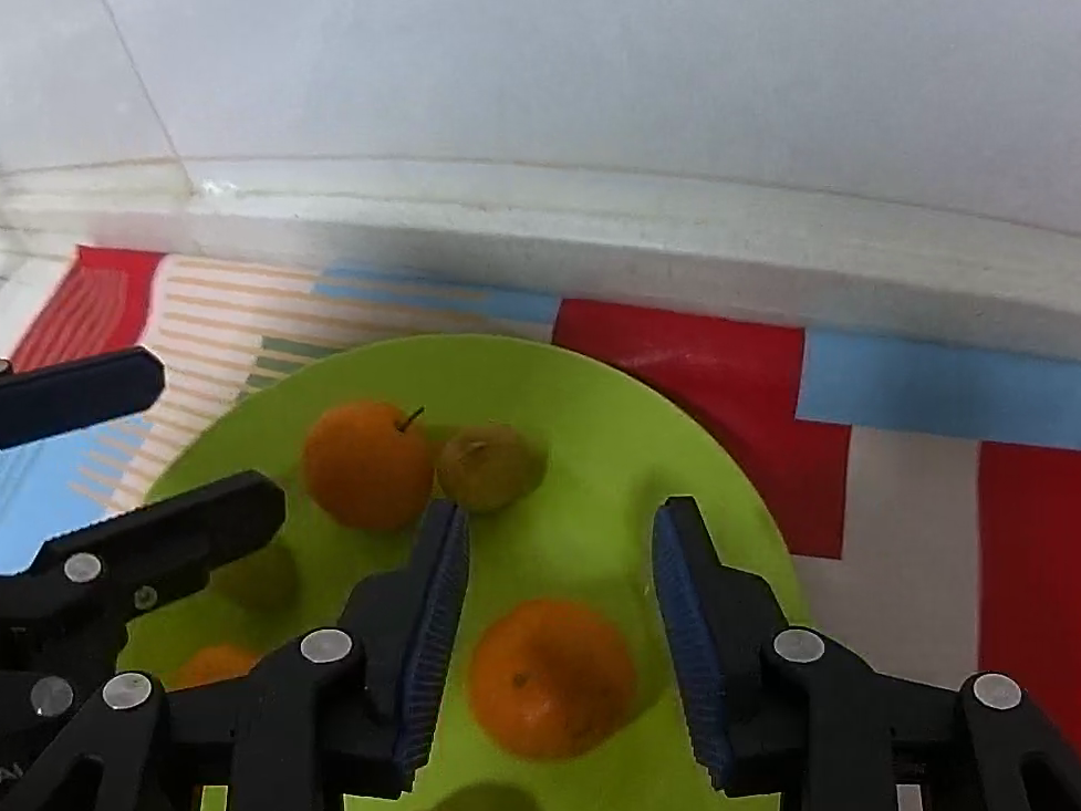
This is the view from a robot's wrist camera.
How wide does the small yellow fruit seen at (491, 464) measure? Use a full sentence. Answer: For the small yellow fruit seen at (491, 464), the width is 30 mm.
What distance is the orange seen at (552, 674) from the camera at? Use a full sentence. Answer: In camera coordinates, the orange seen at (552, 674) has a depth of 137 mm.
